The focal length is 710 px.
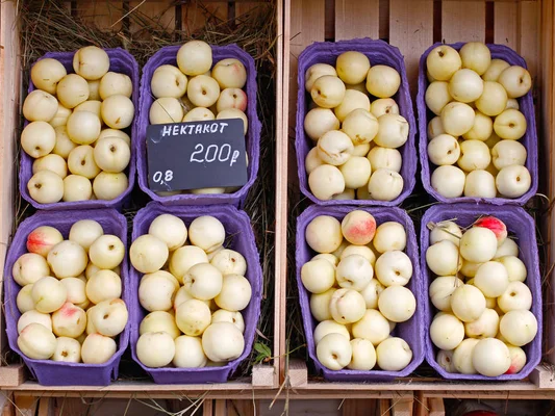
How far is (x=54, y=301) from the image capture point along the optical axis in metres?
1.96

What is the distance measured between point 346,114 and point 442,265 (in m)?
0.55

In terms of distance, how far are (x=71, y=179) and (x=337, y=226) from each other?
0.82 m

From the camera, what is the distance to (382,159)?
7.16 feet

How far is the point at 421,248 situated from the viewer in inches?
84.3

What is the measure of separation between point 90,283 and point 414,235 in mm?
945

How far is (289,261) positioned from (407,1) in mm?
1003

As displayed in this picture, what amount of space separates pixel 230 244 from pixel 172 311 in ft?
0.96

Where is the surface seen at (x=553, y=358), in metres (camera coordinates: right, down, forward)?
(0.79, 0.43, 2.04)

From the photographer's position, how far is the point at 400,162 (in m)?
2.21

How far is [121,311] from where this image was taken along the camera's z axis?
1947 millimetres

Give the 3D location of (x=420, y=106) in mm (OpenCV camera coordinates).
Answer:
(457, -325, 2285)

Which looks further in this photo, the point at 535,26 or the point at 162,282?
the point at 535,26

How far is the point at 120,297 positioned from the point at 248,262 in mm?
384

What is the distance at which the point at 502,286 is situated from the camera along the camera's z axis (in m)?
2.01

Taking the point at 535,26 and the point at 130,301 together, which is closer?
the point at 130,301

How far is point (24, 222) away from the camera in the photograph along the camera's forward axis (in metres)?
2.12

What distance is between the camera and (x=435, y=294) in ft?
6.79

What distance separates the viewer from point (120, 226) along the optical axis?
212 cm

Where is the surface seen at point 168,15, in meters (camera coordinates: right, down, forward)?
(-0.38, -0.68, 2.49)
